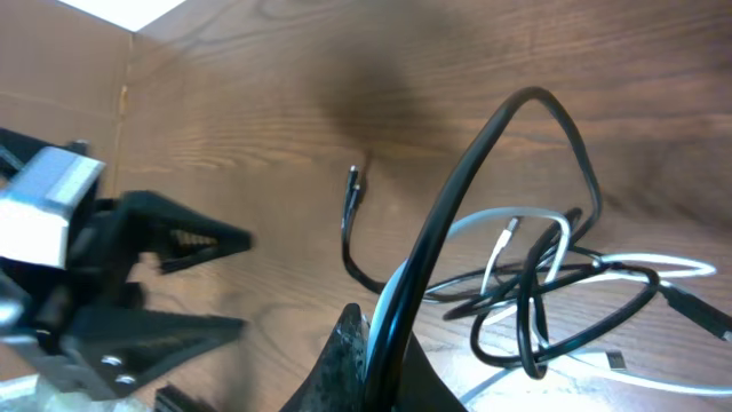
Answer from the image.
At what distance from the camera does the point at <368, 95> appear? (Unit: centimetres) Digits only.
42.5
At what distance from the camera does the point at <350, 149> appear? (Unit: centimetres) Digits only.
43.5
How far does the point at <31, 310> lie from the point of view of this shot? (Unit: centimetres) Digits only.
18.3
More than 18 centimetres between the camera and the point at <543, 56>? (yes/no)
yes
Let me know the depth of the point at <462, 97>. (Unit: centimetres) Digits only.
35.4
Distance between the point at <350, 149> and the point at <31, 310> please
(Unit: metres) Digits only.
0.316
